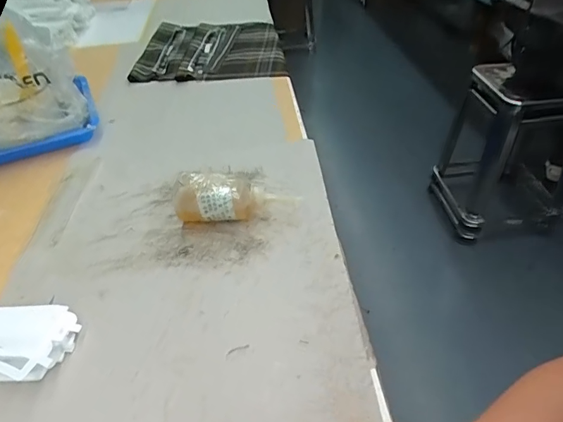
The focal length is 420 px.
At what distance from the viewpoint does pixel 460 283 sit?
1.396 metres

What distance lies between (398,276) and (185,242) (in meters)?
1.002

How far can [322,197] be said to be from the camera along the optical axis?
1.883 feet

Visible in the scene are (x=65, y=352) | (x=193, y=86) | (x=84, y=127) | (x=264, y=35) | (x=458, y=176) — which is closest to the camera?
(x=65, y=352)

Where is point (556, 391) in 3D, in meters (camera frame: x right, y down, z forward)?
(0.199, 0.131, 0.306)

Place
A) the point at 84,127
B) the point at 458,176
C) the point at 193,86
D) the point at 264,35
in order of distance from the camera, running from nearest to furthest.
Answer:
the point at 84,127
the point at 193,86
the point at 264,35
the point at 458,176

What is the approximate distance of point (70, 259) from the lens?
0.530 m

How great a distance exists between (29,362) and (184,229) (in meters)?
0.228

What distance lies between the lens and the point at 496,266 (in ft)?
4.543

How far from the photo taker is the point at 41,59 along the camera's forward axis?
2.257 ft

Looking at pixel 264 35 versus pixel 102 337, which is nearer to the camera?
pixel 102 337

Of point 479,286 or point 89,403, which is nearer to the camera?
point 89,403

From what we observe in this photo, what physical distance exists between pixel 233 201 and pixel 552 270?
4.225ft

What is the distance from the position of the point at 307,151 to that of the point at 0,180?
482 millimetres

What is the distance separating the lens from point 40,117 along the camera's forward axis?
689 millimetres

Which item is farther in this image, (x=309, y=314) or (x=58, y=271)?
(x=58, y=271)

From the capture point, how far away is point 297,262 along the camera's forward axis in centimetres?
49.5

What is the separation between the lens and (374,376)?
38.9cm

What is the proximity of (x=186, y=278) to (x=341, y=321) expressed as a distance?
0.606ft

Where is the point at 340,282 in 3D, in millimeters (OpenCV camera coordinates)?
(66, 80, 470)

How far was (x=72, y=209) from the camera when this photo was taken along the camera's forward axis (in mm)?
601

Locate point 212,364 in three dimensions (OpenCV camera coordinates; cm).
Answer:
(-6.6, 14.7, 40.4)

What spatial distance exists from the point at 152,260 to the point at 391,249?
3.283 feet
